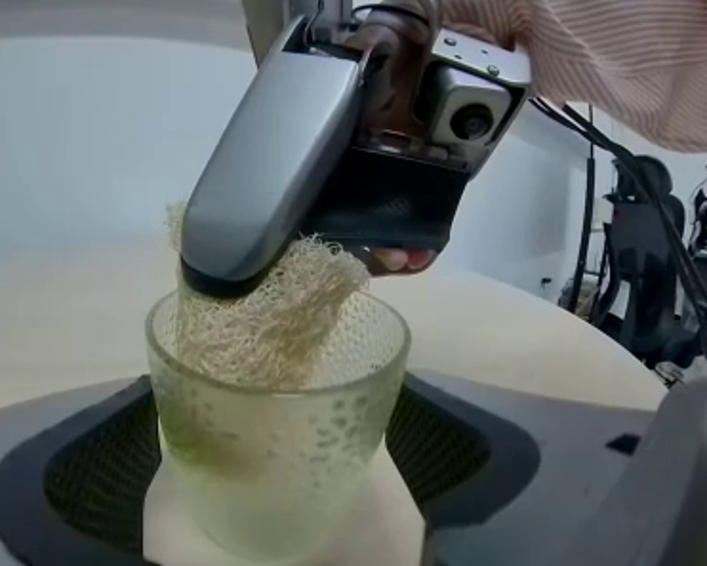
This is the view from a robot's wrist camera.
Any idea how far point [44, 84] is from the frosted green cup located at [275, 416]? Answer in inches.
=> 36.3 inches
Is point [105, 193] or is the frosted green cup located at [275, 416] the farther one from the camera?
=> Point [105, 193]
When you look at this picture and think about how far things are from the camera, which would you say is nearer, point [18, 305] or point [155, 128]?
=> Point [18, 305]
Point [88, 136] — depth? Answer in inches.
=> 17.7 inches
What's the depth to point [44, 84]? Answer in inches.
=> 13.2 inches
Please tell me the depth of point [292, 138] as seen from the camera. Answer in inches.
=> 2.8 inches
Distance of point [244, 84] from camera < 41 inches?
=> Yes
